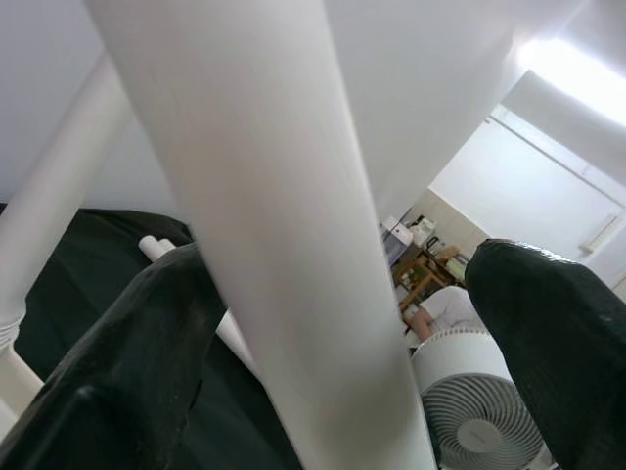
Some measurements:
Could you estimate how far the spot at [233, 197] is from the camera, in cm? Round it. Around 6 cm.
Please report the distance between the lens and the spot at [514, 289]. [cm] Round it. Looks like 8 cm.
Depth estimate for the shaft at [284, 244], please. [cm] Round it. 7 cm from the camera.
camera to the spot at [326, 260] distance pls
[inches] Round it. 3 in, roughly.
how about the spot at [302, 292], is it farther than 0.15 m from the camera no
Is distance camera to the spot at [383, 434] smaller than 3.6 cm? no
